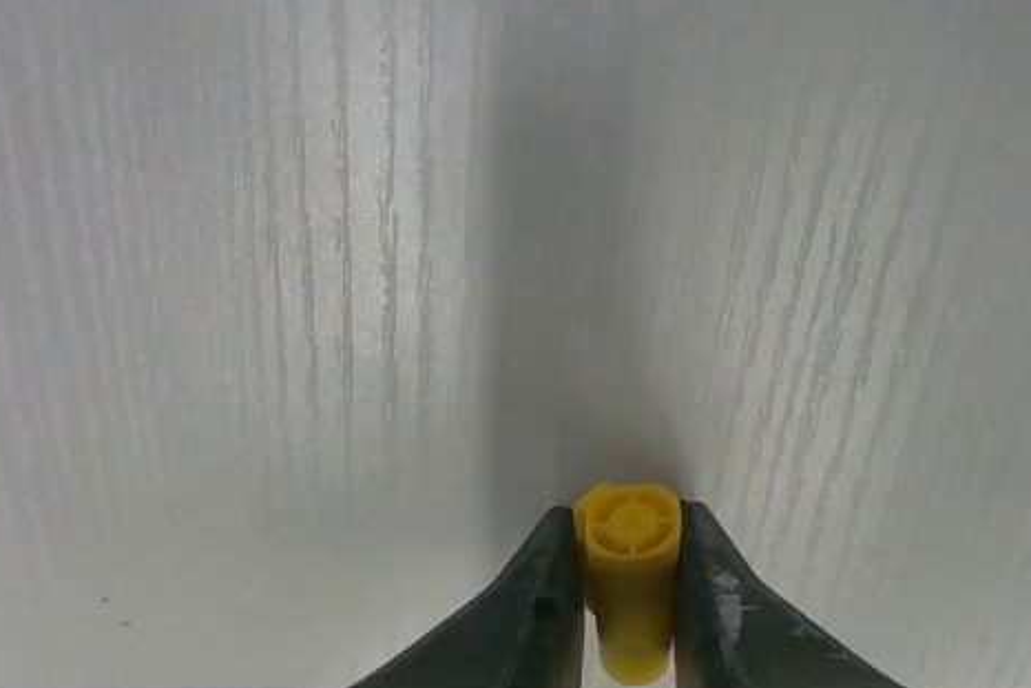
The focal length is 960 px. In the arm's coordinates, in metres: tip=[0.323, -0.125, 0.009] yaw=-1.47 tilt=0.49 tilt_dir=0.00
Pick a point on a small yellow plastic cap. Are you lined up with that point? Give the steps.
Small yellow plastic cap: pixel (627, 514)
Where the gripper would land: (626, 525)
Error right in the picture ~ -0.001 m
Error up in the picture ~ 0.013 m
Picture right, in the arm's axes = (cos(yaw), sin(yaw)) = (cos(-1.47), sin(-1.47)) = (0.101, -0.995)
Picture up, in the arm's axes = (-sin(yaw), cos(yaw)) = (0.995, 0.101)
Move = error right * picture right + error up * picture up = -0.001 * (0.101, -0.995) + 0.013 * (0.995, 0.101) = (0.013, 0.002) m
New position = tip + move = (0.323, -0.125) + (0.013, 0.002) = (0.336, -0.123) m
Length of the move = sqrt(0.013**2 + 0.002**2) = 0.013 m
Lined up (within 0.02 m)? 0.013 < 0.02, so yes
